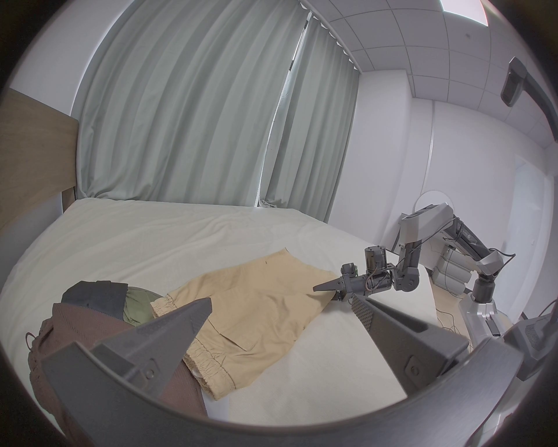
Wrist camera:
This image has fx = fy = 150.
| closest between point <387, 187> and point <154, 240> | Point <154, 240>. |
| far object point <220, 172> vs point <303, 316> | Point <220, 172>. |
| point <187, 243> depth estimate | 49.1 centimetres. |
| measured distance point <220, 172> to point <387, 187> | 219.7 centimetres. |
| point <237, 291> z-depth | 31.7 centimetres. |
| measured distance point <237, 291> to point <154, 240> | 37.0 centimetres. |
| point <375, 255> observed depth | 33.2 centimetres. |
